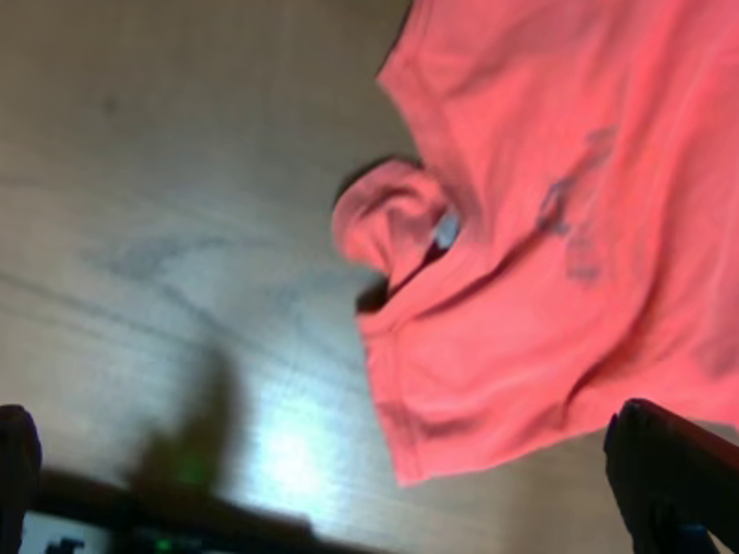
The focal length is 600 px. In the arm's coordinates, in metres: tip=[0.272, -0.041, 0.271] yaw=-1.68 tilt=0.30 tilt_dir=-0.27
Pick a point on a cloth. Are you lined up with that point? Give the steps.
Cloth: at (647, 78)
Spot straight below the gripper: (301, 204)
Offset right in the picture ≈ 0.210 m
Offset up in the picture ≈ 0.079 m
Picture right, in the arm's axes = (cos(yaw), sin(yaw)) = (cos(-1.68), sin(-1.68)) = (-0.109, -0.994)
Picture up, in the arm's axes = (-sin(yaw), cos(yaw)) = (0.994, -0.109)
Move = offset right · picture right + offset up · picture up = 0.210 · (-0.109, -0.994) + 0.079 · (0.994, -0.109) = (0.056, -0.217) m
Goal = tip + move = (0.272, -0.041) + (0.056, -0.217) = (0.328, -0.258) m
Length of the move = √(0.056² + (-0.217)²) = 0.224 m
Lined up (within 0.02 m)? 0.224 ≥ 0.02, so no
